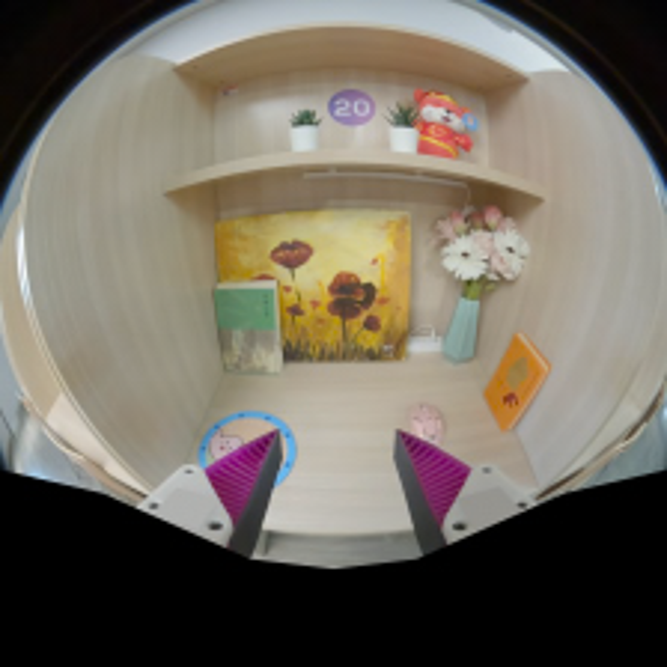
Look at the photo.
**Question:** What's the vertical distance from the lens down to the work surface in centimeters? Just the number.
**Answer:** 46.3

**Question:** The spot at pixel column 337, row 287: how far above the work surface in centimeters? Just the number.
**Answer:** 20.8

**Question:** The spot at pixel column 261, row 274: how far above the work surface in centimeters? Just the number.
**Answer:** 24.6

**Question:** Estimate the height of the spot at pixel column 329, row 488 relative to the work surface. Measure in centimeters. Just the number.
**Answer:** 0.0

